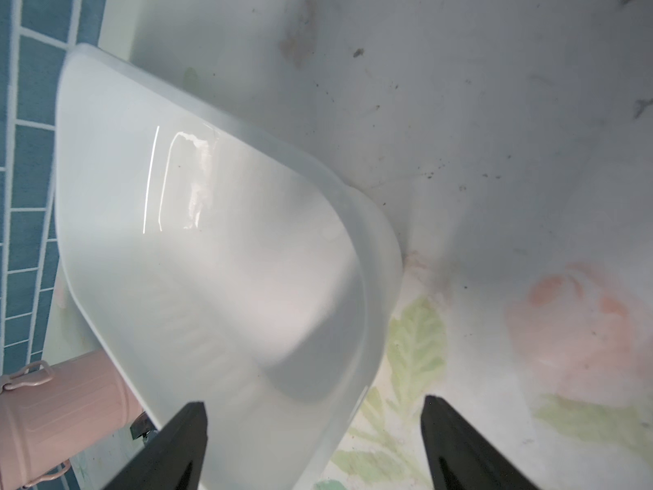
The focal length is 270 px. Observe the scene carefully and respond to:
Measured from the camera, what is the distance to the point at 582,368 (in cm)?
11.1

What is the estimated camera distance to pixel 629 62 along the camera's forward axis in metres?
0.100

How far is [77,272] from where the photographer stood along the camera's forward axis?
0.636 feet

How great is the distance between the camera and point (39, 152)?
1.090ft

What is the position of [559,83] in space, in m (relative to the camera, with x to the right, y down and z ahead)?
(0.084, -0.055, 0.108)

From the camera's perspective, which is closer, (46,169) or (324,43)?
(324,43)

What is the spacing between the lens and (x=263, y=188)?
18.1cm

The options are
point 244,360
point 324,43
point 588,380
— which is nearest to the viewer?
point 588,380

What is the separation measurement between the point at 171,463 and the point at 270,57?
192mm

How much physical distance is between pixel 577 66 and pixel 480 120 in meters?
0.031

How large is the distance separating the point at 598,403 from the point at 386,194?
0.366ft

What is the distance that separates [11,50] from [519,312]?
45.9 centimetres

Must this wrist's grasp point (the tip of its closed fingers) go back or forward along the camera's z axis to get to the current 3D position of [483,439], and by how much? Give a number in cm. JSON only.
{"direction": "back", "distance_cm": 2.0}

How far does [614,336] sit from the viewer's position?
4.17 inches

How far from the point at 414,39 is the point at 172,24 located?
0.197 metres

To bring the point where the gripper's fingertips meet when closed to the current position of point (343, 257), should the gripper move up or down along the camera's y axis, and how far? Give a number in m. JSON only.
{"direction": "up", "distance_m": 0.047}

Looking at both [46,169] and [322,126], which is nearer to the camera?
[322,126]

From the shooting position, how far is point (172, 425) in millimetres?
75

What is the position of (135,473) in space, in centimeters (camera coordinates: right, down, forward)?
(-4.4, 4.9, 5.9)

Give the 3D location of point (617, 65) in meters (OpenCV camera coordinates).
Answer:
(0.096, -0.056, 0.101)

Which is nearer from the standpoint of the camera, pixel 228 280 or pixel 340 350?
pixel 340 350

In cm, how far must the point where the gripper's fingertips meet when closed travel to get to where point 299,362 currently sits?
8.5

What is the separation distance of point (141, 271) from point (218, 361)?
0.336ft

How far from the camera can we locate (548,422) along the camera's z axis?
0.385 ft

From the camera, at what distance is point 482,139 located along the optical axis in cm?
12.0

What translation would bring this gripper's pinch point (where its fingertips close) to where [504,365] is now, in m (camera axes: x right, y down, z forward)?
(0.082, -0.005, 0.029)

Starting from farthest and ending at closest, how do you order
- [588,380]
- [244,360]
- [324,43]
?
[244,360] → [324,43] → [588,380]
